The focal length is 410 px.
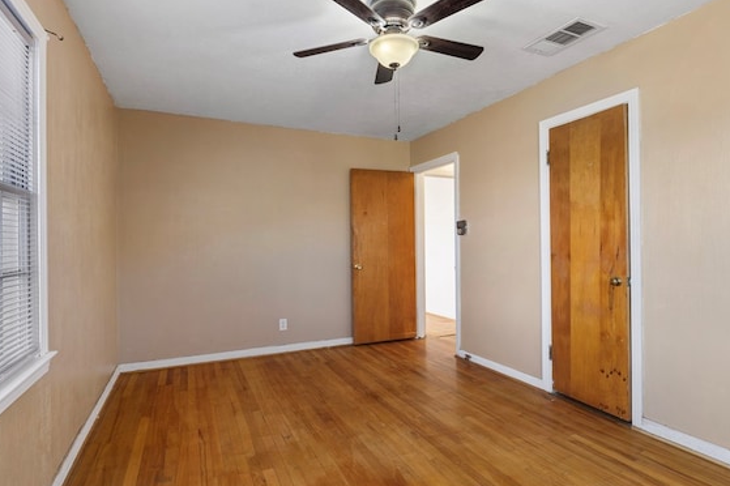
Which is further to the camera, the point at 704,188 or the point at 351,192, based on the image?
the point at 351,192

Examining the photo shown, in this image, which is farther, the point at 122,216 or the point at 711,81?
the point at 122,216

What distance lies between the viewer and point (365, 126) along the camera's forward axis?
15.1ft

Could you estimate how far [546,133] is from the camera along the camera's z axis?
3274mm

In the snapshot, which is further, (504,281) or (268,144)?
(268,144)

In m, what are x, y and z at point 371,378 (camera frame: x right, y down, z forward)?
(0.06, 1.22, 3.75)

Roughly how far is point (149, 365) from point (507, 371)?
342 cm

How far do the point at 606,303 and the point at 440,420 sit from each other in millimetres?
1404

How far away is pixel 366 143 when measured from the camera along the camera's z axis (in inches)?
200

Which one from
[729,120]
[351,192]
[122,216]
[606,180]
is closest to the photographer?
[729,120]

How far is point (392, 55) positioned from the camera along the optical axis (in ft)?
6.98

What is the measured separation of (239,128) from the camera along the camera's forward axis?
4.46 m

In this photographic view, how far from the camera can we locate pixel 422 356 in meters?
4.46

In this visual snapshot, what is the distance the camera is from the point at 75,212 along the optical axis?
2.46 m

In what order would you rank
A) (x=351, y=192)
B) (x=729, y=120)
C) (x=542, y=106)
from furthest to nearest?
(x=351, y=192) → (x=542, y=106) → (x=729, y=120)

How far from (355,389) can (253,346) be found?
1545mm

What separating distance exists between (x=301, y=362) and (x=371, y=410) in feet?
4.59

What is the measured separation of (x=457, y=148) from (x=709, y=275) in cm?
259

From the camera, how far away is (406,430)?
8.92 ft

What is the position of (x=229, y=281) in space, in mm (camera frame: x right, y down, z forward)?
(-1437, 405, 4420)

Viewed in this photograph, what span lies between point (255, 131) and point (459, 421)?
11.5 ft

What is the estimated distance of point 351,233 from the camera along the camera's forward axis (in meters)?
4.94

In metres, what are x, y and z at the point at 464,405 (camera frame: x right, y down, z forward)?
(0.75, 1.22, 3.10)
